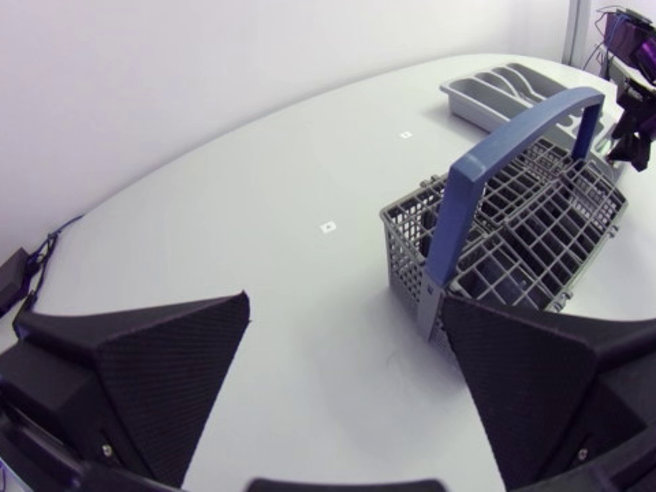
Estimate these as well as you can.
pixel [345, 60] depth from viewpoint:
62.6 centimeters
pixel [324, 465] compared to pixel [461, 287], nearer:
pixel [461, 287]
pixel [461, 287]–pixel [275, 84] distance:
59.8 centimeters
